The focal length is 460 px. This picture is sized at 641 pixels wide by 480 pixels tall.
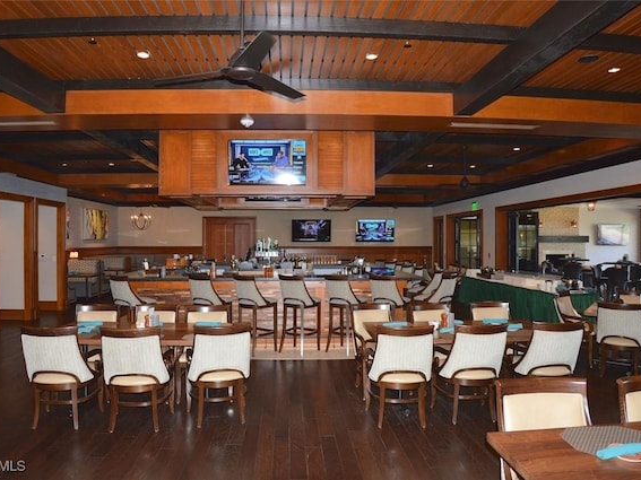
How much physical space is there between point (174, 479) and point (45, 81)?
409 cm

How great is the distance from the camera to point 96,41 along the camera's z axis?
159 inches

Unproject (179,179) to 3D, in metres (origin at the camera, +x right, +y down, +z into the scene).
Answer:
(-1.99, -0.86, 6.44)

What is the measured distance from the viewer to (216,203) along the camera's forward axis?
8076mm

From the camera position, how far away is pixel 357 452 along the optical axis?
11.9 ft

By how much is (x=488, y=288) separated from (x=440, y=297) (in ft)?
8.79

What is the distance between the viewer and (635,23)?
3766mm

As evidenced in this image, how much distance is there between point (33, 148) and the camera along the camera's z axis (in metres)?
8.68

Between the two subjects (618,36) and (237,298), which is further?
(237,298)

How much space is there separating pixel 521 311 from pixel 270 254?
17.3 feet

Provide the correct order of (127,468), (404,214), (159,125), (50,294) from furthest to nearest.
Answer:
1. (404,214)
2. (50,294)
3. (159,125)
4. (127,468)

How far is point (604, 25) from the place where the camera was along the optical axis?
10.2ft

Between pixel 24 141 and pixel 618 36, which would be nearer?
pixel 618 36

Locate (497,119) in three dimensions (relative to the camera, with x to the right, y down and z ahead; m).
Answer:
(1.99, -1.36, 5.21)

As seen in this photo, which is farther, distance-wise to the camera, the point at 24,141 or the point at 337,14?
the point at 24,141

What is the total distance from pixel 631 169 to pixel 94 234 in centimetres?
1370

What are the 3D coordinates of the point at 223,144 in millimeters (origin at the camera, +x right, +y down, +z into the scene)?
(-1369, -1351, 6438)

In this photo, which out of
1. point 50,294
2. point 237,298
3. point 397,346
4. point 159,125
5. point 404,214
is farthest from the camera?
point 404,214

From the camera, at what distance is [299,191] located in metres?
6.54

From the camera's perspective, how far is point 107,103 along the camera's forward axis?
16.4ft

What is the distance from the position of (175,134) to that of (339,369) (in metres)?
3.92

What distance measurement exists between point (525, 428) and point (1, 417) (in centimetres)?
454

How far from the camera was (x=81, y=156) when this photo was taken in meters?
9.46
